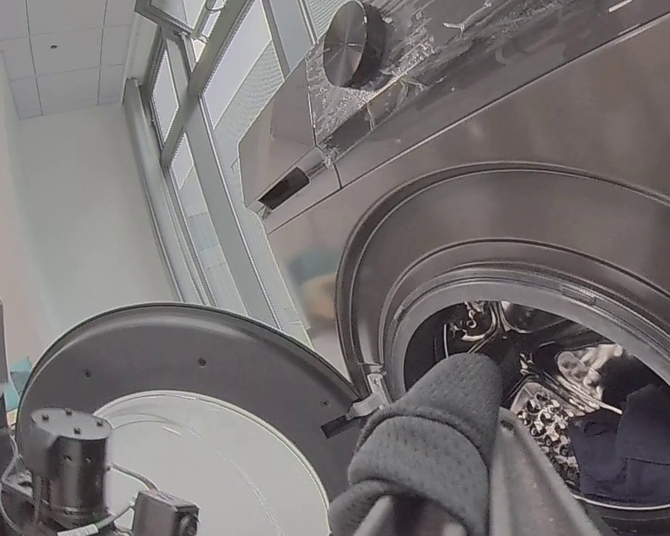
Operator: the depth at the spot at 142,239, in m? Round it.
Robot: 3.7
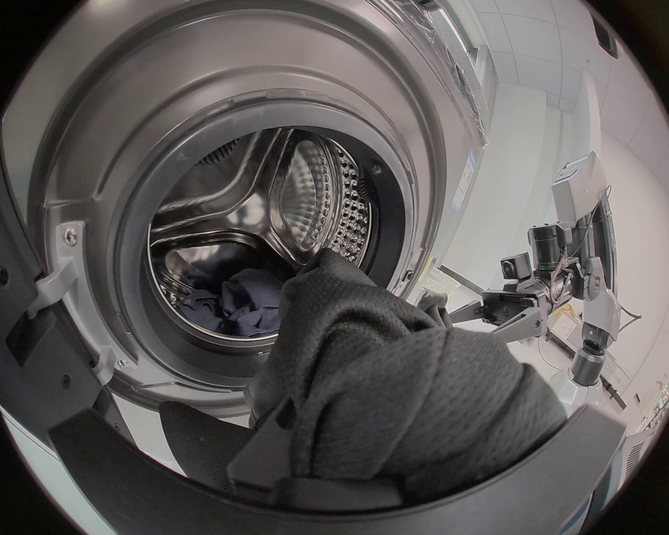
Operator: the depth at the spot at 215,201, in m? Round it.
Robot: 0.3
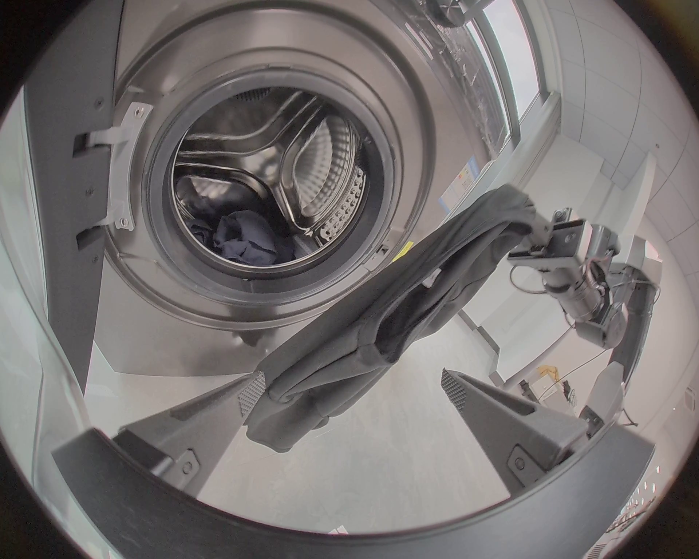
Operator: the depth at the spot at 455,182, in m? Round it.
Robot: 0.3
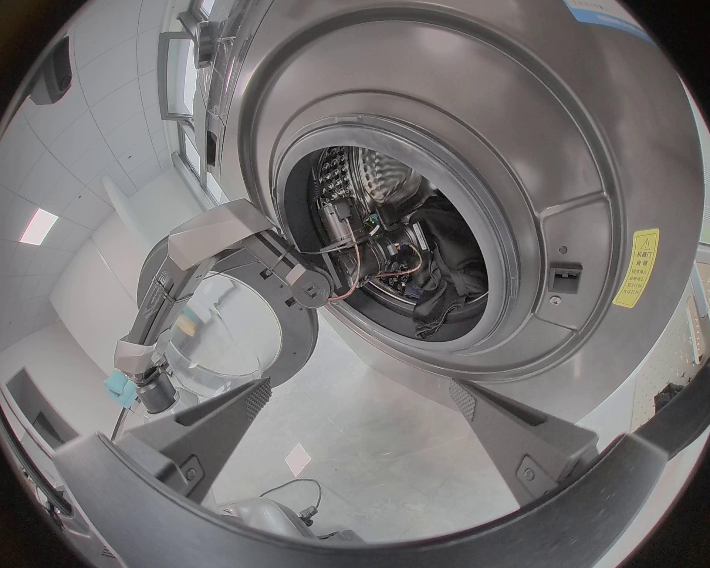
Operator: the depth at the spot at 307,340, in m? Round it.
Robot: 0.4
